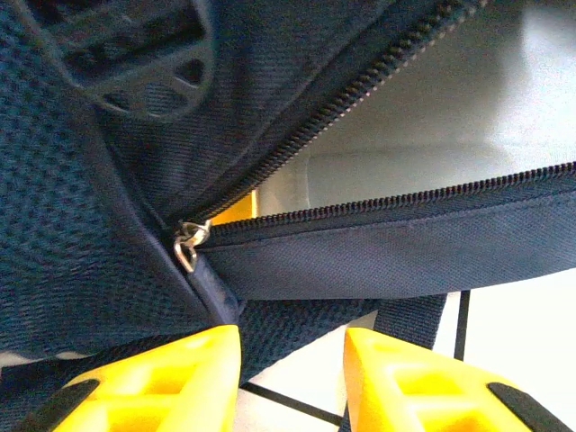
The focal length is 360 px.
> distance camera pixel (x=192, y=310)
The range from the camera to pixel (x=192, y=310) is 121 mm.
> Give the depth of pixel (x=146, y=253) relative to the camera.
In this image, the depth of pixel (x=146, y=253) is roughly 105 mm.
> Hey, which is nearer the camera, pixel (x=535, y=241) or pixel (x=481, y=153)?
Of pixel (x=481, y=153) and pixel (x=535, y=241), the one nearer the lens is pixel (x=535, y=241).
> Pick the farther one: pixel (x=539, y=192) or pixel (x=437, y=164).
Comparing pixel (x=437, y=164) and pixel (x=539, y=192), the more distant object is pixel (x=437, y=164).
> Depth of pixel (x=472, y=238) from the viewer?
The camera is separated from pixel (x=472, y=238) by 108 mm.
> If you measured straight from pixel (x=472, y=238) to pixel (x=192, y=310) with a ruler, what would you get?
A straight line from pixel (x=472, y=238) to pixel (x=192, y=310) would be 93 mm long.
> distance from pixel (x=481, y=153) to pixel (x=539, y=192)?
The direct distance between pixel (x=481, y=153) and pixel (x=539, y=192) works out to 114 mm.
